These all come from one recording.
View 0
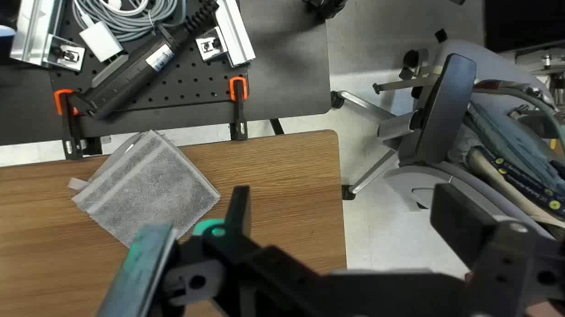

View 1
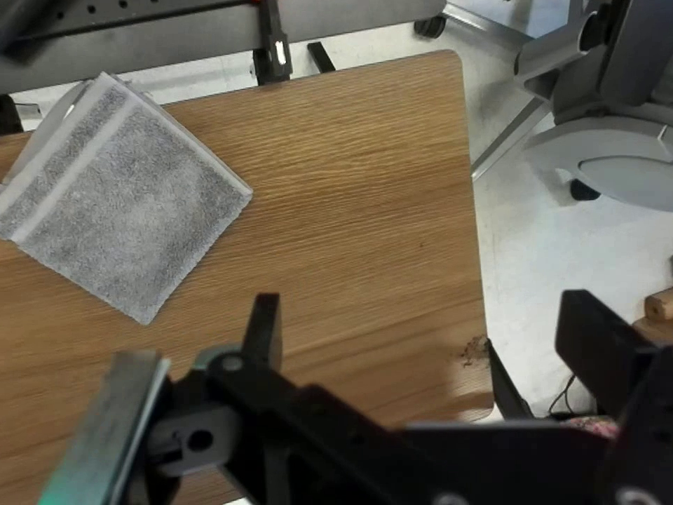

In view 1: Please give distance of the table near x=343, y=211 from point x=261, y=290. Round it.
~12 cm

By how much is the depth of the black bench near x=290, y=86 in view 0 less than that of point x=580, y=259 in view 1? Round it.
106 cm

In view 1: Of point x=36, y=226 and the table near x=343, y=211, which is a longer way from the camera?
The table near x=343, y=211

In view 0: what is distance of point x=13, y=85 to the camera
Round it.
~53 cm

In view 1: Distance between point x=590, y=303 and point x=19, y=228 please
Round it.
~46 cm

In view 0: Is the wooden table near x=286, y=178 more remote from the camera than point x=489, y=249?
Yes

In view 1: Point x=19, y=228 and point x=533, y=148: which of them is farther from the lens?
Point x=533, y=148

